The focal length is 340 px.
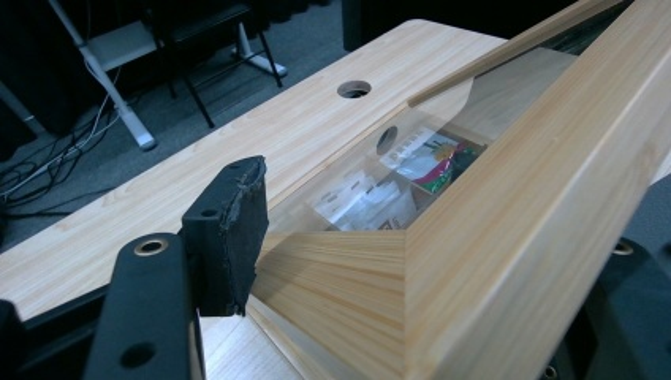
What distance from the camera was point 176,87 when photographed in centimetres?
198.6

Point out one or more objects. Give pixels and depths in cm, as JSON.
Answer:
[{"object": "lid", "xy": [507, 197], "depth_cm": 7.2}]

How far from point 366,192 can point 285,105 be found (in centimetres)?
27.0

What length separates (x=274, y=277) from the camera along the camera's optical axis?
0.120 meters

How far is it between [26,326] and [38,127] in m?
2.362

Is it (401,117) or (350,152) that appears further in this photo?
(401,117)

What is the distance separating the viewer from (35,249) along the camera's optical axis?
365mm

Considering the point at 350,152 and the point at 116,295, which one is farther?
the point at 350,152

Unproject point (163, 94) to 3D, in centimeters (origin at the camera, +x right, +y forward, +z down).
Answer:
(-98.4, 195.6, -55.0)

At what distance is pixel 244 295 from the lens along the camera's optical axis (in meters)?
0.092

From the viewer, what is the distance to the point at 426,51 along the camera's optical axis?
0.556m

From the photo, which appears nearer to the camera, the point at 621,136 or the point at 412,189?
the point at 621,136

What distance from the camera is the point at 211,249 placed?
82mm

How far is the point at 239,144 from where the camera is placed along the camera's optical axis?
446 mm

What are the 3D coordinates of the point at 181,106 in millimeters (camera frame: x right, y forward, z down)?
(-830, 1837, -448)

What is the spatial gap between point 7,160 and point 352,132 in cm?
205.1

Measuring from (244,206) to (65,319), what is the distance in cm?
4.5

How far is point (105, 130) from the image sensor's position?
5.768 feet
